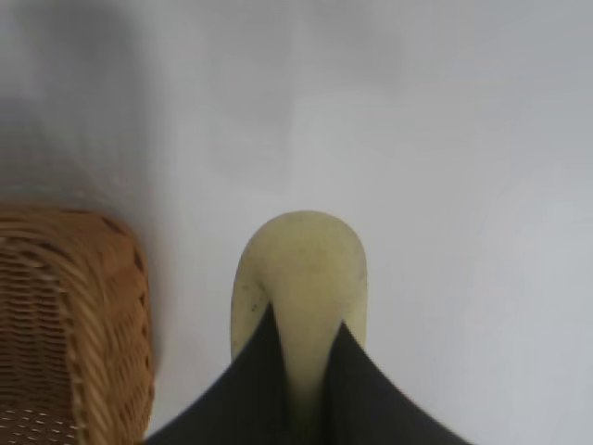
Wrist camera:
Guess how far pixel column 88, row 393 is from the lens.
=> 20.6 cm
Along the viewing direction, how far away is pixel column 291, row 404?
=> 9.3 cm
Give me the range from the camera to pixel column 519, row 44.
=> 21.7 cm
From pixel column 519, row 44, how far is pixel column 88, row 73?
=> 21.4 cm
